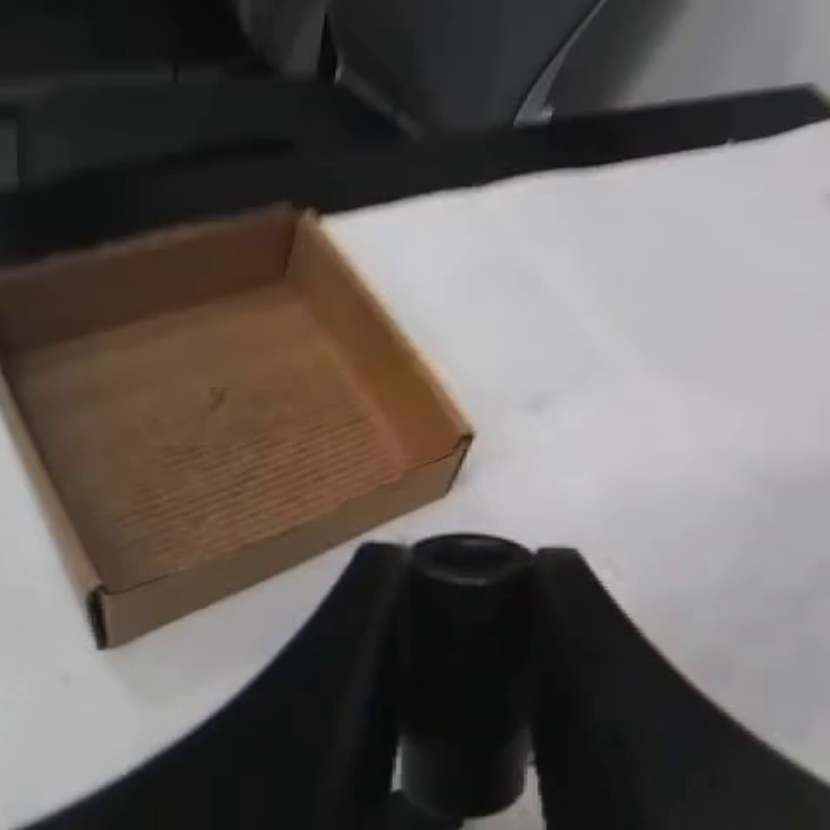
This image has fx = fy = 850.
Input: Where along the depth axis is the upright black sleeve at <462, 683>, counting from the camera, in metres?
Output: 0.107 metres.
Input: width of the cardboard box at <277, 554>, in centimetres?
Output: 16.2 centimetres.
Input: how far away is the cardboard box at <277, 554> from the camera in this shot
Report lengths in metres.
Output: 0.328 metres.
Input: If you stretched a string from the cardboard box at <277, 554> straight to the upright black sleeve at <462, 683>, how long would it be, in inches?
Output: 9.2 inches.
